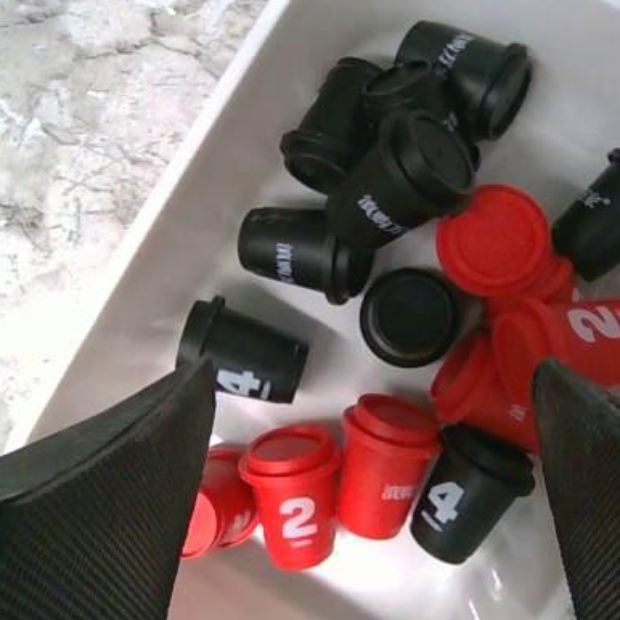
Q: What lateral offset separates the shallow white tray seen at (381, 617) from the gripper's fingertips in cm?
A: 0.5 centimetres right.
Q: Camera-to-shallow white tray seen at (381, 617) range in cm?
A: 24.2 centimetres.
